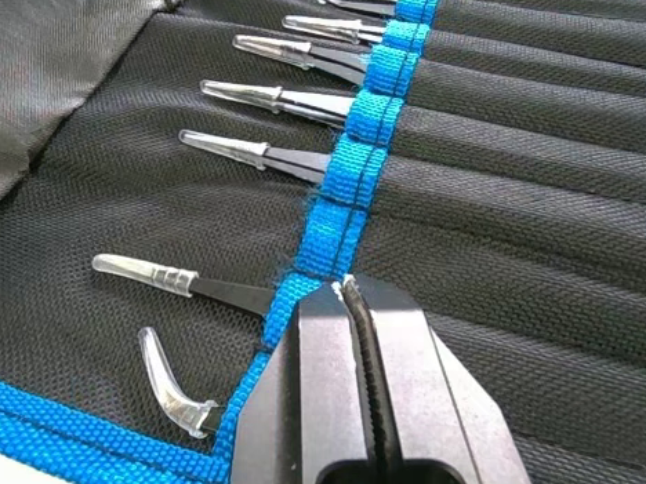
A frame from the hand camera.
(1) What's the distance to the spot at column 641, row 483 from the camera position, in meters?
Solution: 0.091
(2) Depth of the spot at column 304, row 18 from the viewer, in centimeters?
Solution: 17.2
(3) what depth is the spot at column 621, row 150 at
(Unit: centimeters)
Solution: 14.0
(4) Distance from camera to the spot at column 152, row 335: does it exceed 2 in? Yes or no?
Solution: yes
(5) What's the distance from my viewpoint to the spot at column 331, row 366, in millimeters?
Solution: 67
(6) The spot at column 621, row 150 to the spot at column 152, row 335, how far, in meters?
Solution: 0.121
